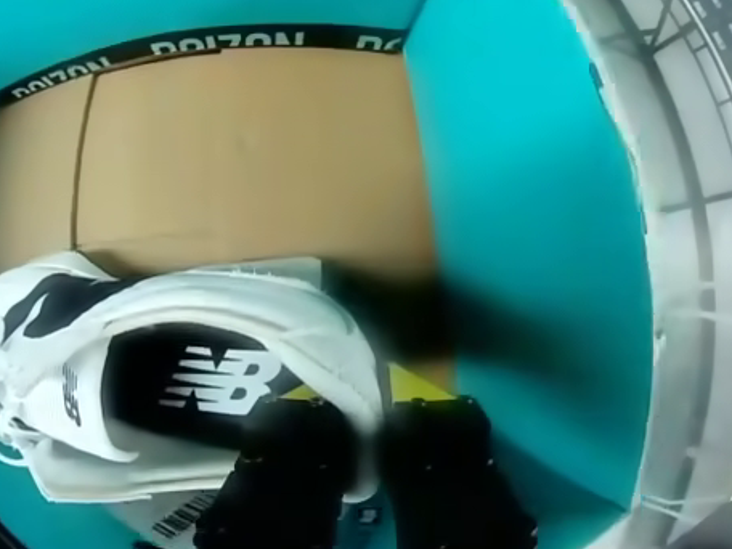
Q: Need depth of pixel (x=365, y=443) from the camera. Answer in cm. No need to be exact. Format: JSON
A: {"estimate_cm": 9}
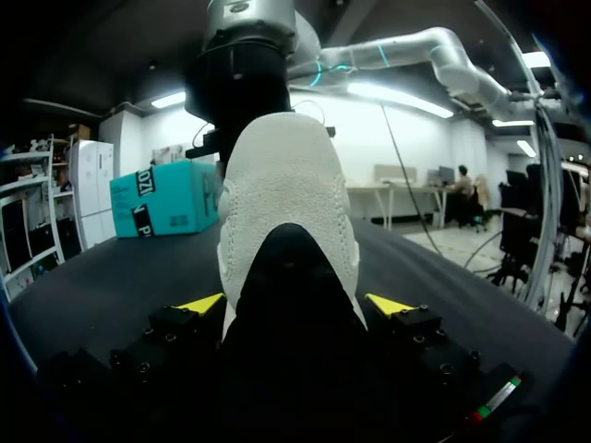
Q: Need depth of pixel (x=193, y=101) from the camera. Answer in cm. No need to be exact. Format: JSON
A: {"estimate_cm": 9}
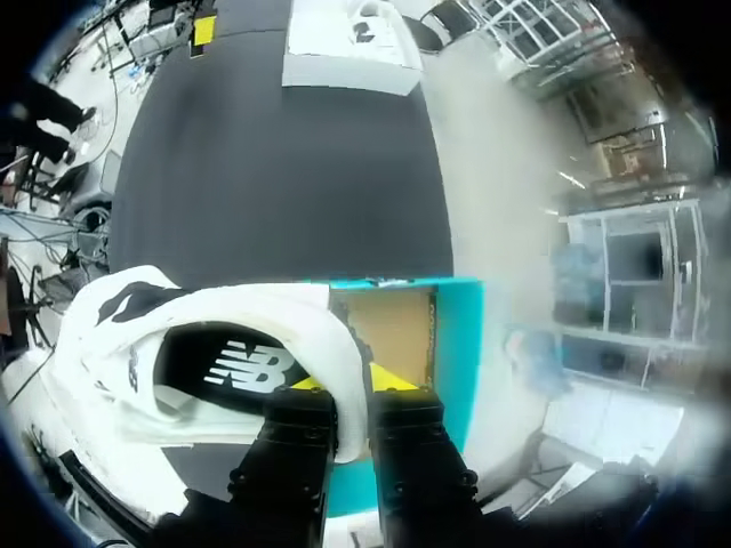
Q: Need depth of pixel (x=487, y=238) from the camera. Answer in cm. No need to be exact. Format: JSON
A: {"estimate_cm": 44}
